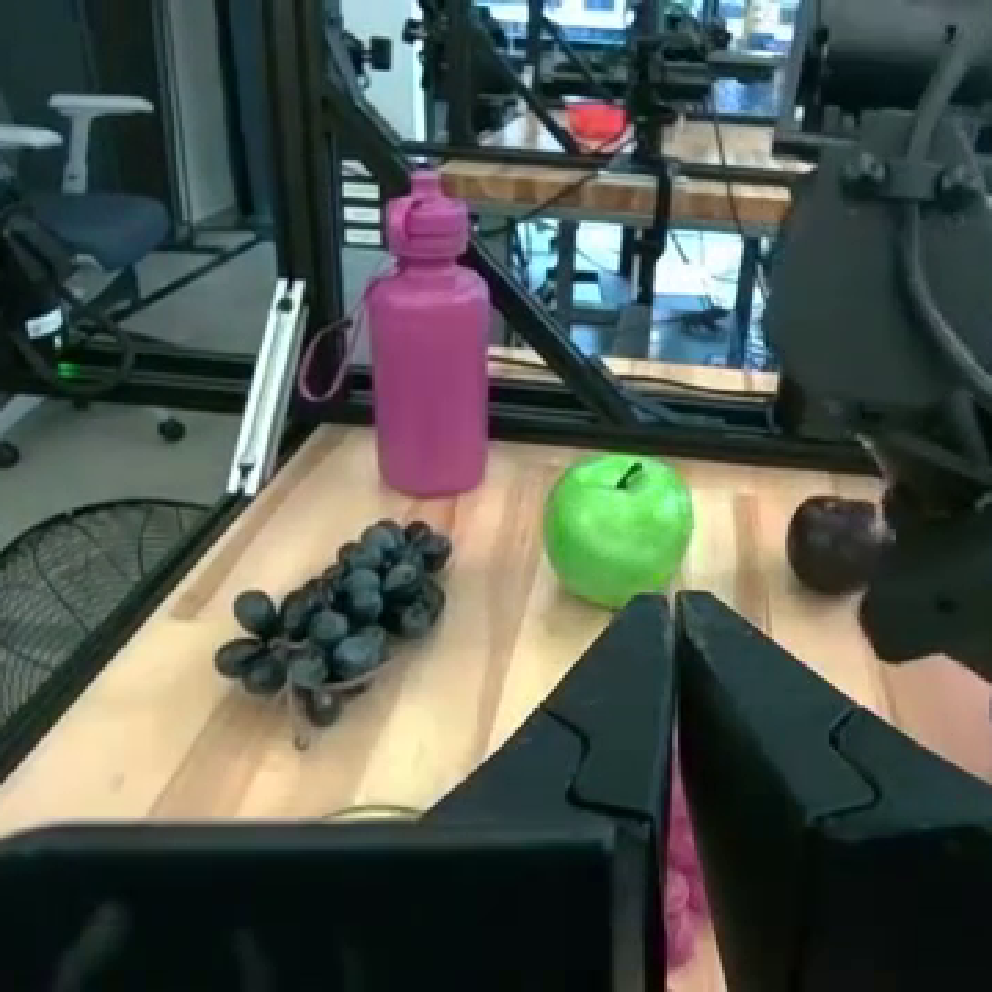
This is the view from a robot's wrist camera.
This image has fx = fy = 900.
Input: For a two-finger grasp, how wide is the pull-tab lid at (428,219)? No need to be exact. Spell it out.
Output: four centimetres
